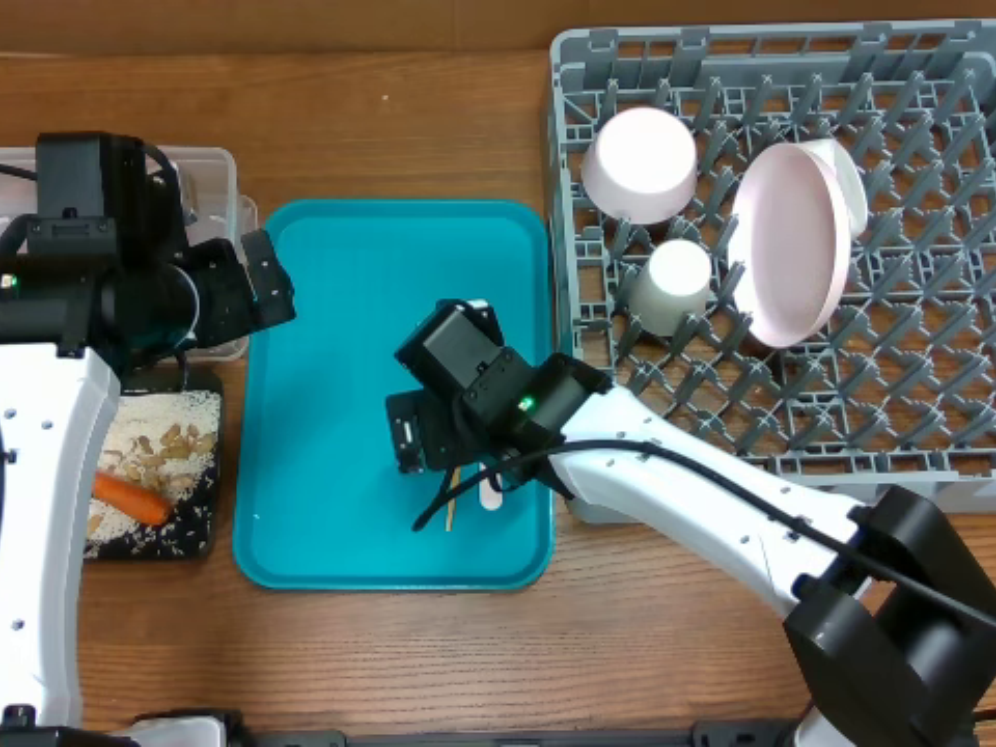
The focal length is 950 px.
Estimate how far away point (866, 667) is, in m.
0.43
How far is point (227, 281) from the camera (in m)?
0.64
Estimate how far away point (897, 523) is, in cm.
44.2
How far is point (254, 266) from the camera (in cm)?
66.1
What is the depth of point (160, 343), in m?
0.61
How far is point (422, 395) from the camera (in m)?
0.75
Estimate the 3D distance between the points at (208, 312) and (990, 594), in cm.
49.1
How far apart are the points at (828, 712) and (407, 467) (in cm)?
38.3
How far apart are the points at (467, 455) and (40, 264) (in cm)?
37.3
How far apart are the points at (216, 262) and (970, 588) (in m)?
0.49
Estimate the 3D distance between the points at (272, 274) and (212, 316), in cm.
5.0
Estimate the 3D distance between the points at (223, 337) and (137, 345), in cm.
8.0
